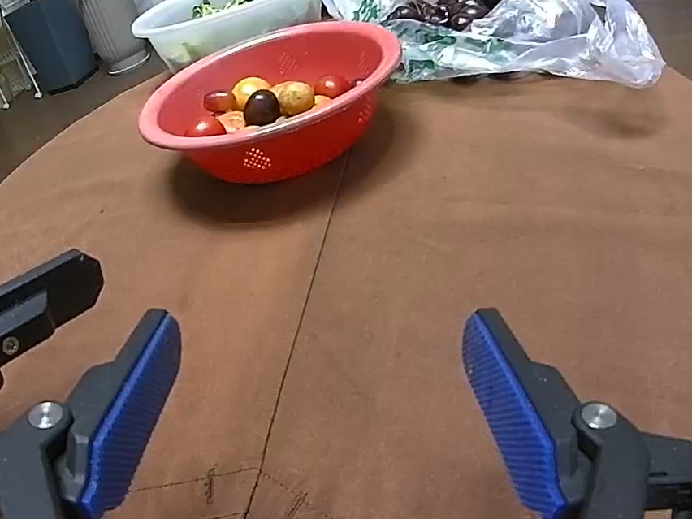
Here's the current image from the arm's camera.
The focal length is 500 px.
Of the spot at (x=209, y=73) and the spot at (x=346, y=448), the spot at (x=346, y=448) is lower.
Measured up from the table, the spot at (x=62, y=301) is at 100 mm.
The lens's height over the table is 179 mm.
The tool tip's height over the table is 78 mm.
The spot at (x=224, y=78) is 39 mm above the table.
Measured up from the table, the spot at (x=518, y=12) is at 56 mm.
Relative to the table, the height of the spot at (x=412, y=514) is 0 mm.
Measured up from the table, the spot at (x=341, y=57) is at 36 mm.
